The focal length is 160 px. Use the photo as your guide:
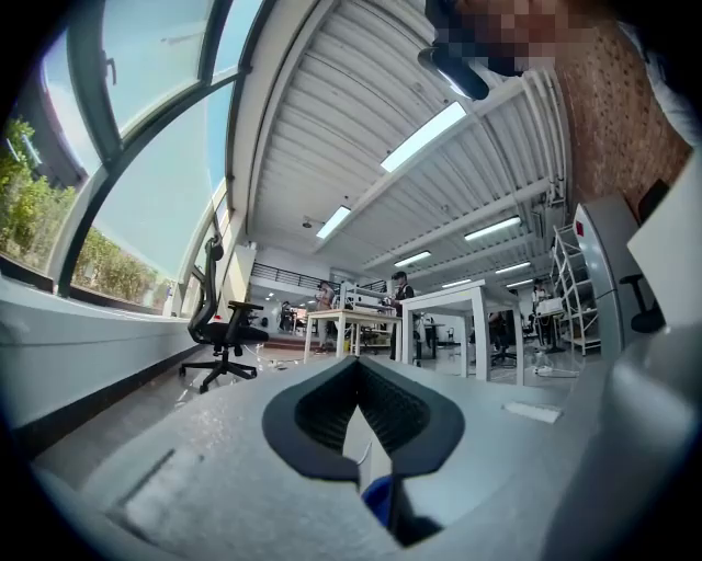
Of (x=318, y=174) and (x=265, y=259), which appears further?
(x=265, y=259)

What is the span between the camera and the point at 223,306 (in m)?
2.335

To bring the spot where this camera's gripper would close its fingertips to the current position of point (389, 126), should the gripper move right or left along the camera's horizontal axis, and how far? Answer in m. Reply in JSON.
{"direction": "right", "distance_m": 0.444}

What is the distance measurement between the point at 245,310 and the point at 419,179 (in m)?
2.911

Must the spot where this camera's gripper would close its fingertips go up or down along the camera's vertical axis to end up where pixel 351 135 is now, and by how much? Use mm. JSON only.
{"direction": "up", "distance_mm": 1900}

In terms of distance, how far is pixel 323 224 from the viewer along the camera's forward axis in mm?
3762

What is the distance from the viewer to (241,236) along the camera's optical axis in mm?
3306

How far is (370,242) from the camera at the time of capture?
4.424m

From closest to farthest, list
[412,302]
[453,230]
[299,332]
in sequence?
1. [412,302]
2. [453,230]
3. [299,332]

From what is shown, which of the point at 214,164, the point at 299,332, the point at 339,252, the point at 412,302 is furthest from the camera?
the point at 339,252

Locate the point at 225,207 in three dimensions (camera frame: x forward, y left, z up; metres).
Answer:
(2.485, 2.360, 1.239)

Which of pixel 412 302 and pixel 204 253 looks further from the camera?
pixel 204 253

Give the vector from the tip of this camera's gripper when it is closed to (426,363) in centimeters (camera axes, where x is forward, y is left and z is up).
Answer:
(262.8, -133.6, -159.8)

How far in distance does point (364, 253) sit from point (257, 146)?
384.8cm

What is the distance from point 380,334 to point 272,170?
15.281 ft

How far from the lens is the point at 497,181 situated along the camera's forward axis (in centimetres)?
206.3

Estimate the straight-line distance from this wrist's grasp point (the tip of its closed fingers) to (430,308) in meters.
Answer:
0.977

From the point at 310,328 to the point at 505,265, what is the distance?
20.466ft

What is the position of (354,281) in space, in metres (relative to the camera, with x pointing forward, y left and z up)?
(5.645, -0.034, -0.212)

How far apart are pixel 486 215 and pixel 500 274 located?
3.269 m

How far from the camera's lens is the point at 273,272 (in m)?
4.491

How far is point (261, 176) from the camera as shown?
2.460m

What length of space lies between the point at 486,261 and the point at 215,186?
666.8 centimetres

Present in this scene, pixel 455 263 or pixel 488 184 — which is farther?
pixel 455 263

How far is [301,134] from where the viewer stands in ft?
5.887

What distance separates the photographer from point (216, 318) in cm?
194.6

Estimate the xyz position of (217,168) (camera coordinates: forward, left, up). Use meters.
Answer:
(1.602, 1.802, 1.417)
